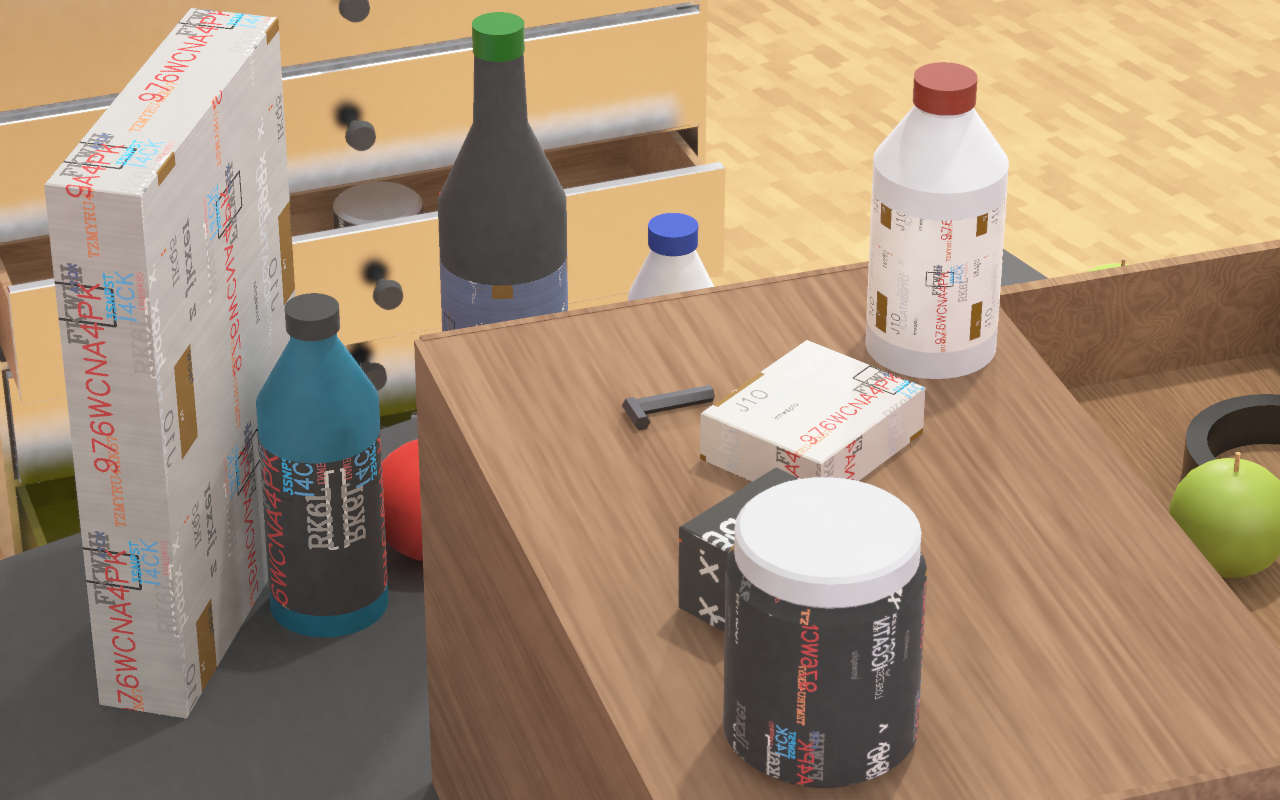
Looking at this photo, what's the depth of the box at (812, 418)? Use a full sentence.
=> The distance from the camera to the box at (812, 418) comes out to 1.55 metres.
Work out how far the hex key at (665, 403) is from the bottle at (937, 233). Reply in plain English.
=> Straight-line distance, the hex key at (665, 403) to the bottle at (937, 233): 0.15 metres.
Determine the distance from the jar at (824, 632) to the spot at pixel (1272, 569). Use a full sentence.
=> The spot at pixel (1272, 569) lies at a distance from the jar at (824, 632) of about 0.41 metres.
How far do you reckon the spot at pixel (22, 720) is from the box at (812, 418)? Use a full sentence.
=> The Euclidean distance from the spot at pixel (22, 720) to the box at (812, 418) measures 0.55 metres.
Guess how far the spot at pixel (1041, 148) is from the lens. Use a full sentence.
=> From the viewpoint of this photo, the spot at pixel (1041, 148) is 3.92 metres away.
Judging by depth only, is the bottle at (937, 233) nearer to the viewer than the jar at (824, 632)?
=> No.
Let me know the depth of the spot at pixel (939, 786). Use a full sentence.
=> From the lens, the spot at pixel (939, 786) is about 1.37 metres away.
